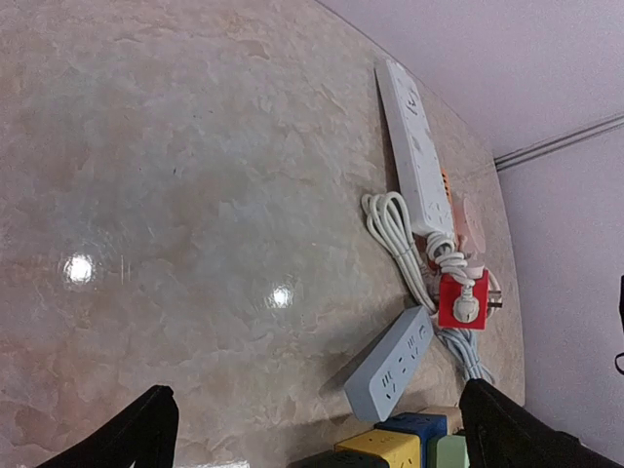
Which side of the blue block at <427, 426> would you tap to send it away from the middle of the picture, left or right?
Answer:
Left.
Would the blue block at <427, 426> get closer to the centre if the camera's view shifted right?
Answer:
Yes.
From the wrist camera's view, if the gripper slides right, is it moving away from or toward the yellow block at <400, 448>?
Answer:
Toward.
